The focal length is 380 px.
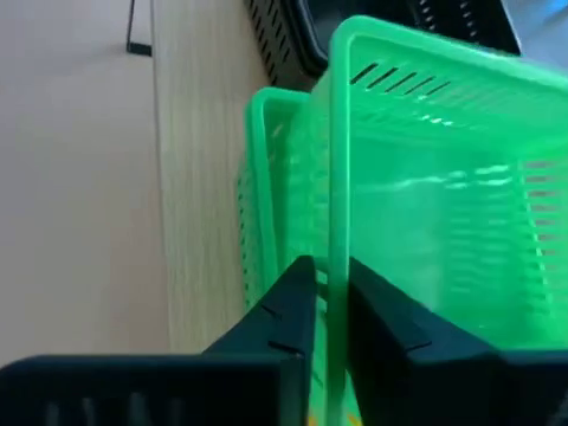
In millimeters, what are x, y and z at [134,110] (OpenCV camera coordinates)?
(-131, -90, 343)

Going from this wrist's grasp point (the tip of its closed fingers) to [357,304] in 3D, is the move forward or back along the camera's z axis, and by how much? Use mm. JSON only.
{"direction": "back", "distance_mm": 26}

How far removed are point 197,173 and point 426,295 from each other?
0.130 m

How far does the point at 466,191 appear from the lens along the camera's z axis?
0.202m

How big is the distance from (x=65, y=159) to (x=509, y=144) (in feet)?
1.022

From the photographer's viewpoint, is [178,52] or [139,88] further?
[139,88]

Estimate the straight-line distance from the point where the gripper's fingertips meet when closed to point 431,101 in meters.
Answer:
0.096

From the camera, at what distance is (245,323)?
0.223 ft

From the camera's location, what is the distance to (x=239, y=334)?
0.212 feet

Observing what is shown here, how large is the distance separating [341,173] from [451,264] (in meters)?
0.129

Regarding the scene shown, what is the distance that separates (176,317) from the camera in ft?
0.578

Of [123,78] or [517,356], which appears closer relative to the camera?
[517,356]

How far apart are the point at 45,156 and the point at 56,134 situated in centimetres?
2.1

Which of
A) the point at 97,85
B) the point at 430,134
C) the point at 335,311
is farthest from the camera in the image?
the point at 97,85

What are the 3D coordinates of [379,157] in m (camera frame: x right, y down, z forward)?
(0.046, -0.026, 0.184)

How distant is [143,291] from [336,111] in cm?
25.9

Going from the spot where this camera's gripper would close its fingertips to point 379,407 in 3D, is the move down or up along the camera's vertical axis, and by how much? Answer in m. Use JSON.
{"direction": "down", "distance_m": 0.018}

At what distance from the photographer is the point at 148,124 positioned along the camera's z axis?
34.5cm

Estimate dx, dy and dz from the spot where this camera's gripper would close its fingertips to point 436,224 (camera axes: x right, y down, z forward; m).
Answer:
(0.063, -0.013, 0.086)

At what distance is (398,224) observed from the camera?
18.6 centimetres

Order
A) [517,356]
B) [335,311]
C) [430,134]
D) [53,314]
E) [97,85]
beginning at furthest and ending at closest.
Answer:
[97,85], [53,314], [430,134], [335,311], [517,356]

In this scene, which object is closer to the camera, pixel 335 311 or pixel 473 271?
pixel 335 311

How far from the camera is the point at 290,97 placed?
0.151m

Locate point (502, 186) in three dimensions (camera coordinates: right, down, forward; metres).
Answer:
(0.121, -0.015, 0.209)

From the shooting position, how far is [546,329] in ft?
0.673

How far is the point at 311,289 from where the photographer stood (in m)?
0.083

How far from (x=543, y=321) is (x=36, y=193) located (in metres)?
0.348
